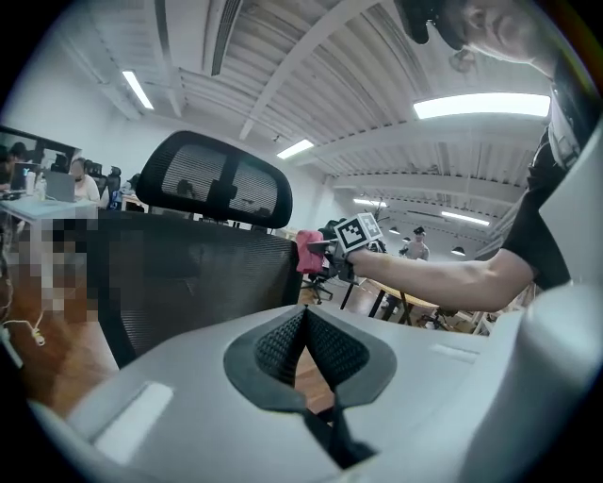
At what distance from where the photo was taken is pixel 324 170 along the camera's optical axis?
439.3cm

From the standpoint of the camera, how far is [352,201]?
5.243m

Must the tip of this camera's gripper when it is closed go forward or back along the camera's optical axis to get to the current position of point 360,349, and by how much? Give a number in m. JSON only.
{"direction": "back", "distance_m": 0.052}

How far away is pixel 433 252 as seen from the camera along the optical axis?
3976mm

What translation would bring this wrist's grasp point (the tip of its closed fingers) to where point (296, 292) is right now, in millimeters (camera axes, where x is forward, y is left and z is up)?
(297, 27, -109)

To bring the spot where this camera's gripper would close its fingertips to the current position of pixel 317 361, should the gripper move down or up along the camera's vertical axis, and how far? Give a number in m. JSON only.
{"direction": "down", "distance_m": 0.037}

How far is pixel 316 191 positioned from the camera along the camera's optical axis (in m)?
4.513

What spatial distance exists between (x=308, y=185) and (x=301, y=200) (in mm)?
546

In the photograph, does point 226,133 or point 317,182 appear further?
point 317,182

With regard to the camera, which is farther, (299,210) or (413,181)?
(299,210)

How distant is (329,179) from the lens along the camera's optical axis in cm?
449.6

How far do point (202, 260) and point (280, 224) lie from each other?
19.7cm

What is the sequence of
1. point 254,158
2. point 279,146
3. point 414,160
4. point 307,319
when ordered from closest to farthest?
point 307,319 < point 254,158 < point 414,160 < point 279,146

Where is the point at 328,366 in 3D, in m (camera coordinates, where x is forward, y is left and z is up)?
(0.074, -0.017, -0.085)

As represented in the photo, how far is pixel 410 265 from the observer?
23.9 cm

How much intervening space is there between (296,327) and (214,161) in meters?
0.306

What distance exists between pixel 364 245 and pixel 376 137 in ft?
8.040

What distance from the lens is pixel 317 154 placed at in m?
3.092

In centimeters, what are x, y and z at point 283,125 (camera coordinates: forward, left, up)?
(254.6, 41.9, 239.3)

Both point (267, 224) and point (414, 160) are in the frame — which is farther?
point (414, 160)

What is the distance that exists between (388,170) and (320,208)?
92.95 inches

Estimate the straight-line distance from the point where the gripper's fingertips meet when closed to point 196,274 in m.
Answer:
0.247

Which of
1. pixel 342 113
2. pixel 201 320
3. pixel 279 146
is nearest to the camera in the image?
pixel 201 320

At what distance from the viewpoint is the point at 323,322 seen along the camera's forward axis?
85 millimetres

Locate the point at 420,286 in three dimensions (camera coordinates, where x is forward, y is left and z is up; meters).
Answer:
(0.215, -0.222, -0.090)

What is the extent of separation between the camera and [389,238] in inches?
201.52

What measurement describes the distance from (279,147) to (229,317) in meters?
4.200
